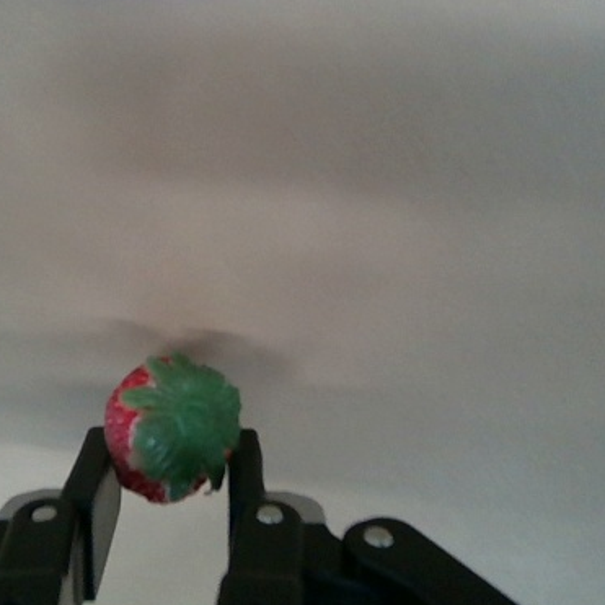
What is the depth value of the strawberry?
Roughly 0.139 m

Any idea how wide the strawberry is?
Roughly 0.030 m

